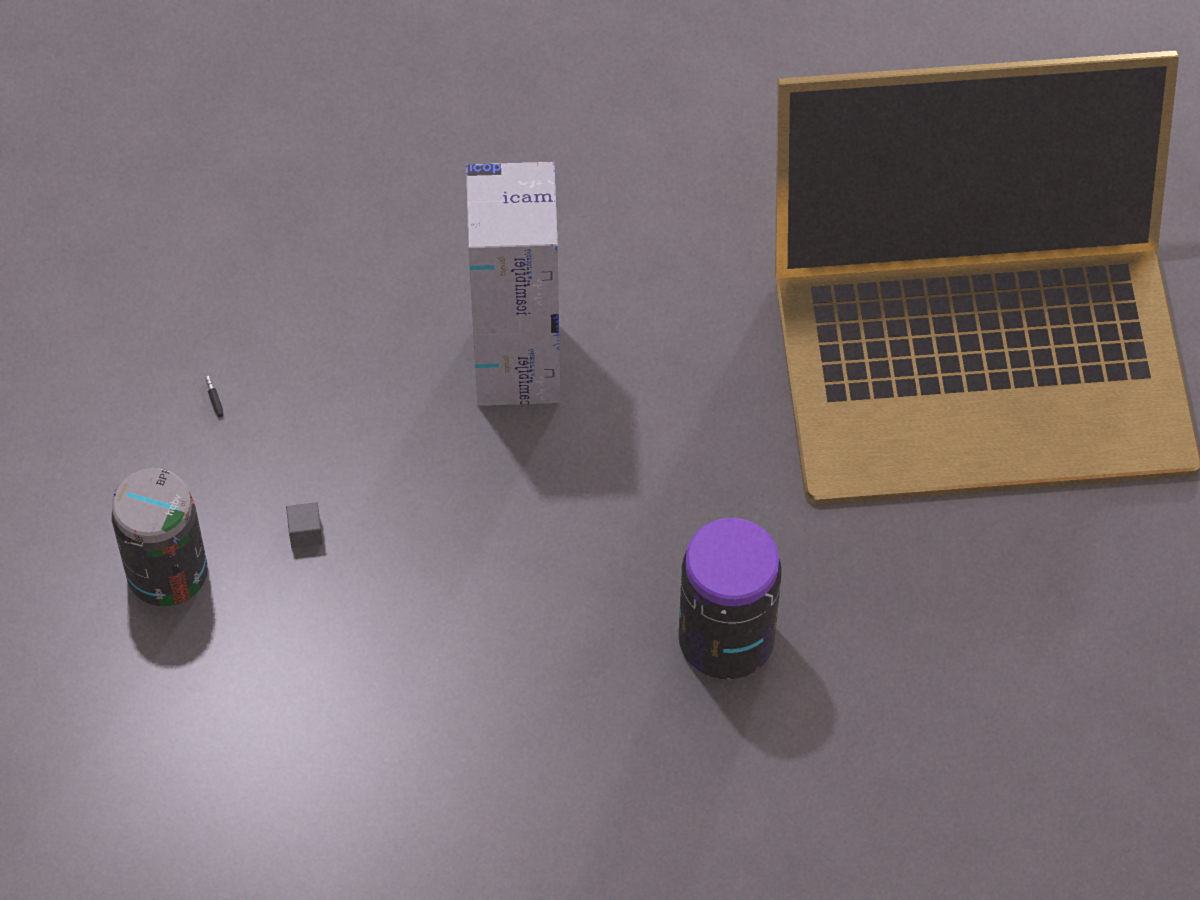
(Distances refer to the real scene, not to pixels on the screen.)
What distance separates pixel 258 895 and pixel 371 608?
252mm

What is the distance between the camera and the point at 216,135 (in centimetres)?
278.8

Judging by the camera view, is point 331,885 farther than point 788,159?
No

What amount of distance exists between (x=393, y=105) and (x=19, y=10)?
34.4 cm

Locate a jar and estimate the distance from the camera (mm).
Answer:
[729,598], 2414 mm

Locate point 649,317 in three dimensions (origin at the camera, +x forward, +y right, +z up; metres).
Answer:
(2.695, 0.041, 0.109)

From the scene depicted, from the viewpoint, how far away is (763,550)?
2.432 m

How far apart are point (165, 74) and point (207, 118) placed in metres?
0.061

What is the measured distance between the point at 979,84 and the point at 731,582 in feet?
1.533

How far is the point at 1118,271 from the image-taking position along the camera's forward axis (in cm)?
270.4

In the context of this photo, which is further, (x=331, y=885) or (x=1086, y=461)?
(x=1086, y=461)

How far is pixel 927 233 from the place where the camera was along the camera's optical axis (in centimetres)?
268.3

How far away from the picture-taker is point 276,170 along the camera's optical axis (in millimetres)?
2770

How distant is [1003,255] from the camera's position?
2.705 m

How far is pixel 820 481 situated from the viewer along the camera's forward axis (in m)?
2.602

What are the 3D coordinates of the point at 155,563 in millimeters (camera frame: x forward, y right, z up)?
(2491, -337, -86)

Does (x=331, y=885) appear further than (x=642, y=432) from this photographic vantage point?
No

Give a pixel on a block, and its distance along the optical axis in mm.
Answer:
(304, 525), 2566 mm

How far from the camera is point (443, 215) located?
274.7cm
